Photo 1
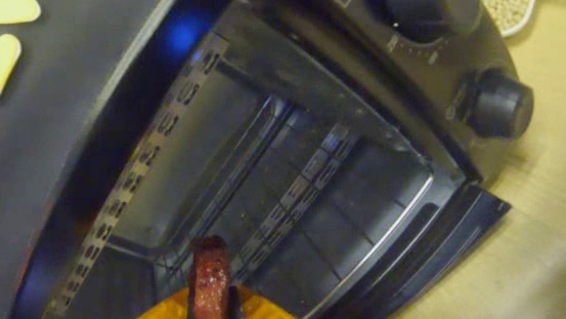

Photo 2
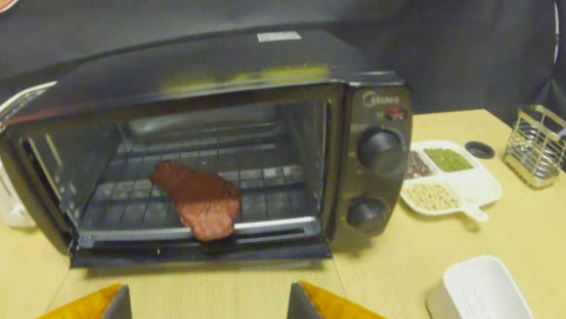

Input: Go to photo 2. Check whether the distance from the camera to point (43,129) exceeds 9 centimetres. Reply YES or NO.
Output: YES.
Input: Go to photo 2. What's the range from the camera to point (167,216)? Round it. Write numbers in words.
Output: Thirty-one centimetres.
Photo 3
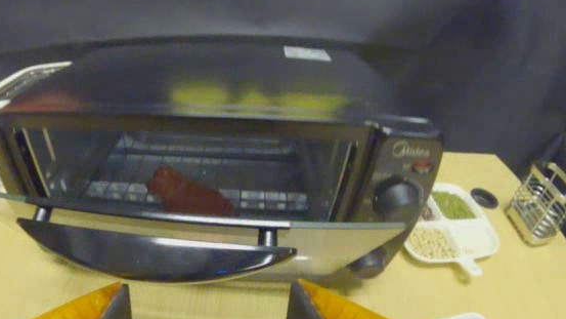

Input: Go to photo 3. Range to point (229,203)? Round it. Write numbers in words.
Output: Thirty-two centimetres.
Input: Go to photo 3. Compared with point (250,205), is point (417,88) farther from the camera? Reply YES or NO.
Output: YES.
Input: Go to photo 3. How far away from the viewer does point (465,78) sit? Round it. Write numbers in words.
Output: Sixty centimetres.
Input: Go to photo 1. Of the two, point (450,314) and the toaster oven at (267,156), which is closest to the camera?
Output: Point (450,314).
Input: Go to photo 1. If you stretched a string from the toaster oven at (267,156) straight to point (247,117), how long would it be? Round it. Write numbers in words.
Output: Six centimetres.
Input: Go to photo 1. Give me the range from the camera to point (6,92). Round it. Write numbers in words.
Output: Thirty-three centimetres.
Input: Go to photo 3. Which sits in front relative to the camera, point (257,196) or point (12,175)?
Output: Point (12,175).
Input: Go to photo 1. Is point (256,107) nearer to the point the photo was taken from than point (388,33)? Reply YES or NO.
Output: NO.
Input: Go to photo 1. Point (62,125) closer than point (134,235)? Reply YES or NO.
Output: NO.
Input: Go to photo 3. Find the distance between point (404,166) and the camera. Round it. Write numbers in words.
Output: Twenty-one centimetres.
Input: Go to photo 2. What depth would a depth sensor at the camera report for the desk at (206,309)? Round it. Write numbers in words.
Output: Twenty-six centimetres.
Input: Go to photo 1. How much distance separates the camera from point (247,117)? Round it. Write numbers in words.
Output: Thirty-three centimetres.
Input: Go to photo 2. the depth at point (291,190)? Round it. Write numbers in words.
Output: Thirty-five centimetres.
